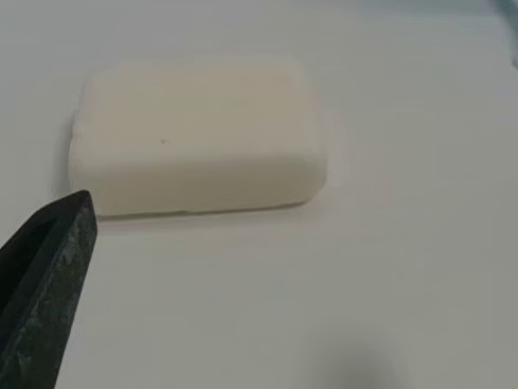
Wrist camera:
**Question:** How far is the soap from where the picture was taken?
[A] 15 inches
[B] 9 inches
**Answer:** B

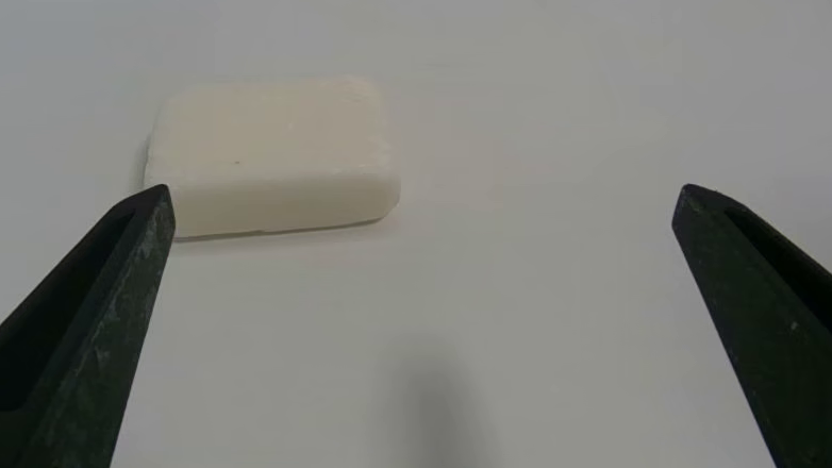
**Question:** How far is the cream soap bar from where the picture was taken?
[A] 5 inches
[B] 9 inches
[C] 3 inches
[D] 1 inch
**Answer:** B

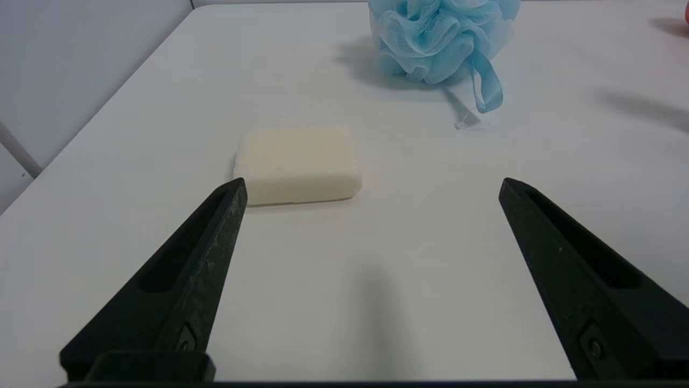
**Question:** How far is the soap bar from where the picture was taken?
[A] 9 inches
[B] 6 inches
**Answer:** A

